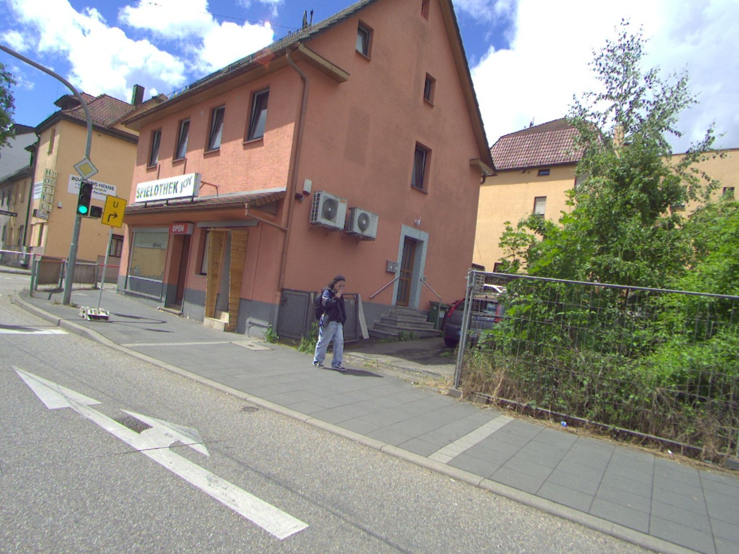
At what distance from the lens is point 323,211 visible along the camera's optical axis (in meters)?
10.8

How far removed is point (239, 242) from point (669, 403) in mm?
9157

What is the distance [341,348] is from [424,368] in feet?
6.74

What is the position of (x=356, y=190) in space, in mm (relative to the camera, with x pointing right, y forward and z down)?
(-363, 12326, -2226)

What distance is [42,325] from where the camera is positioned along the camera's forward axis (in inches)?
355

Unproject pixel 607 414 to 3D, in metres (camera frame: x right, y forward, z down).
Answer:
(3.25, 6.32, 1.82)

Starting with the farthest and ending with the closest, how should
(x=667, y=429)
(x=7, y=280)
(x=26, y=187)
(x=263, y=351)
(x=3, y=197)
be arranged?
(x=3, y=197), (x=26, y=187), (x=7, y=280), (x=263, y=351), (x=667, y=429)

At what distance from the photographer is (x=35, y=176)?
2782 cm

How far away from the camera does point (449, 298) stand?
1599cm

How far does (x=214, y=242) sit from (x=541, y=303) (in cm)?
857

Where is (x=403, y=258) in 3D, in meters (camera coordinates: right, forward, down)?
(1.07, 14.43, -0.56)

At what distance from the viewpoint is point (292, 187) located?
34.9 ft

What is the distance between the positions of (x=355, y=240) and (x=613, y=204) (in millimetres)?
6182

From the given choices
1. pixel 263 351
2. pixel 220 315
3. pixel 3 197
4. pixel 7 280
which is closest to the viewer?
pixel 263 351

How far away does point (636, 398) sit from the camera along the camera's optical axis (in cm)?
598

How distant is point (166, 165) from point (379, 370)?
11186 mm

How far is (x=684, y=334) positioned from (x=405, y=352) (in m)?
5.64

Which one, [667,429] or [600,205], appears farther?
[600,205]

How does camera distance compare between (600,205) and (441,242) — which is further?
(441,242)

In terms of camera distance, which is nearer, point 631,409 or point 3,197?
point 631,409

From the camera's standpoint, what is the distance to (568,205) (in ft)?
23.4

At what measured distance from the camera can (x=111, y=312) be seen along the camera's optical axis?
464 inches

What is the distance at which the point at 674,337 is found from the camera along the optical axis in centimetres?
708
